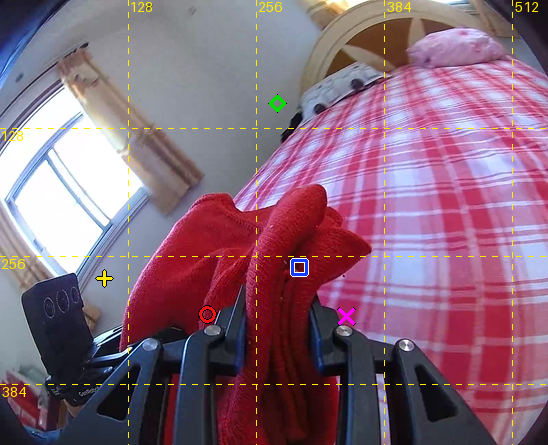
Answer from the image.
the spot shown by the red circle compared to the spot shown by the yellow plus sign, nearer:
spot shown by the red circle
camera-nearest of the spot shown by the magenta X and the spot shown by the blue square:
spot shown by the blue square
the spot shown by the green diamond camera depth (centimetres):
170.0
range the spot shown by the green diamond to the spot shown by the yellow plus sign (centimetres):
204.6
